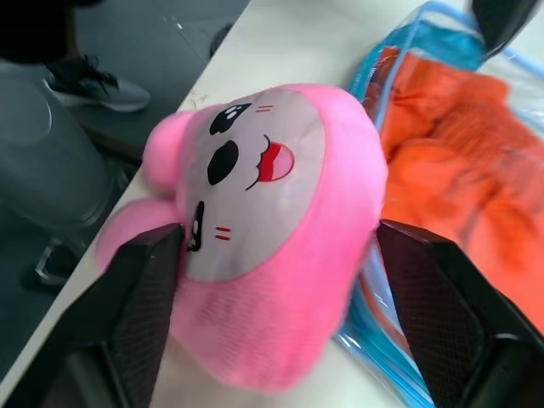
Seen from the camera, of the spot at [165, 305] and the spot at [303, 106] the further one is the spot at [303, 106].
Seen from the camera, of the spot at [297, 14] and the spot at [453, 145] the further one is the spot at [297, 14].
Seen from the camera, of the spot at [247, 374] and the spot at [463, 192] the further one is the spot at [463, 192].
The range from the camera to the spot at [201, 291] is 9 centimeters.
